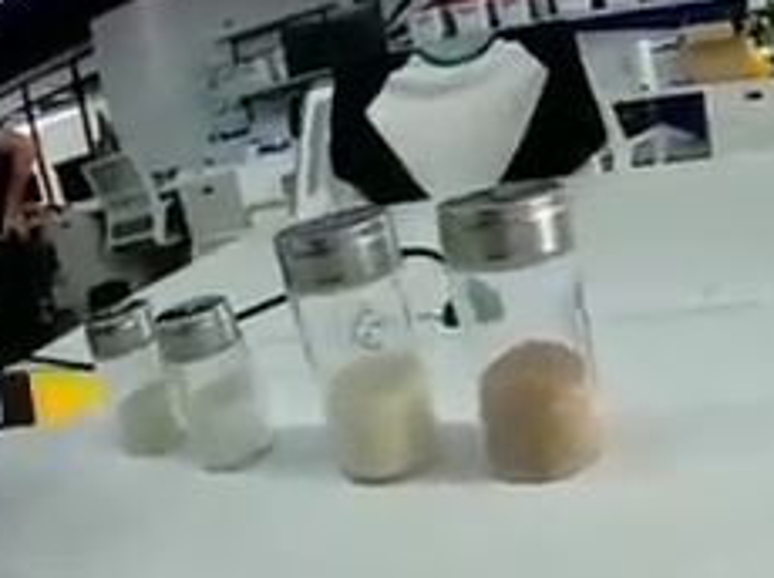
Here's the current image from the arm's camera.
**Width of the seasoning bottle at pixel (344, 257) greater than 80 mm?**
no

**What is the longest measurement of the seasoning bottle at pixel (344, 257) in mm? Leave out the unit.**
128

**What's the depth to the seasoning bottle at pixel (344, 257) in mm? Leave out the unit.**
303

